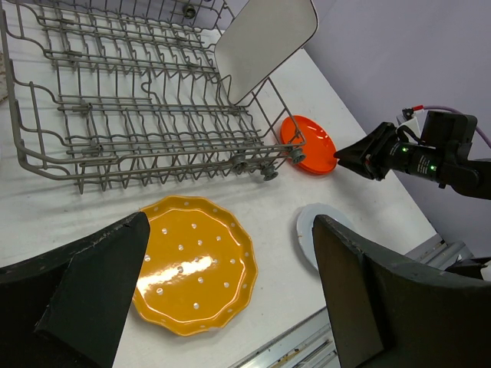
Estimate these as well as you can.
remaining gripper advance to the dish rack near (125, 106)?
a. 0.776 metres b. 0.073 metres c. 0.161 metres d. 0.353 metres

d

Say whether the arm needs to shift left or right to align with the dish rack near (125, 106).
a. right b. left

b

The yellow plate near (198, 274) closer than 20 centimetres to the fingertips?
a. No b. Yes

a

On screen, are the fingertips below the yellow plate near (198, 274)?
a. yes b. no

b

